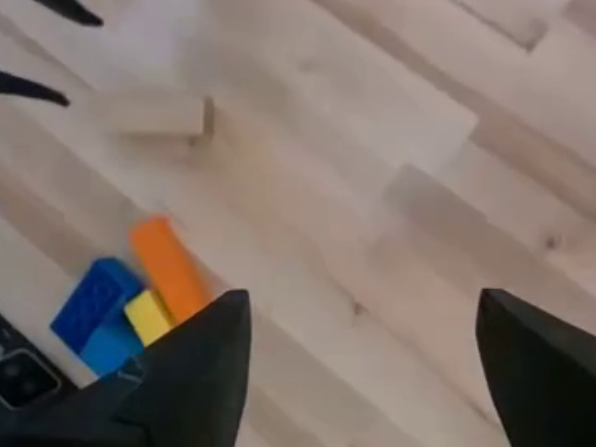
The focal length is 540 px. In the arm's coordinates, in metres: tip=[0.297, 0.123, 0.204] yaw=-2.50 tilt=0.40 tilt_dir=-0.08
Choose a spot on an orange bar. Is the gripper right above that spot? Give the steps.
Orange bar: pixel (157, 246)
Spot straight below the gripper: (457, 223)
Error right in the image ≈ -0.191 m
Error up in the image ≈ -0.020 m
Image right, in the arm's axes = (cos(yaw), sin(yaw)) = (cos(-2.50), sin(-2.50)) = (-0.801, -0.598)
Image up, in the arm's axes = (-sin(yaw), cos(yaw)) = (0.598, -0.801)
Move = error right × image right + error up × image up = -0.191 × (-0.801, -0.598) + (-0.020) × (0.598, -0.801) = (0.141, 0.130) m
Target = tip + move = (0.297, 0.123) + (0.141, 0.130) = (0.438, 0.253) m
Distance to move = √(0.141² + 0.130²) = 0.192 m
Lined up (within 0.02 m)? 0.192 ≥ 0.02, so no
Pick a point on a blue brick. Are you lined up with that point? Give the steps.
Blue brick: pixel (109, 286)
Spot straight below the gripper: (457, 223)
Error right in the image ≈ -0.223 m
Error up in the image ≈ -0.046 m
Image right, in the arm's axes = (cos(yaw), sin(yaw)) = (cos(-2.50), sin(-2.50)) = (-0.801, -0.598)
Image up, in the arm's axes = (-sin(yaw), cos(yaw)) = (0.598, -0.801)
Move = error right × image right + error up × image up = -0.223 × (-0.801, -0.598) + (-0.046) × (0.598, -0.801) = (0.151, 0.170) m
Target = tip + move = (0.297, 0.123) + (0.151, 0.170) = (0.448, 0.293) m
Distance to move = √(0.151² + 0.170²) = 0.227 m
Lined up (within 0.02 m)? 0.227 ≥ 0.02, so no
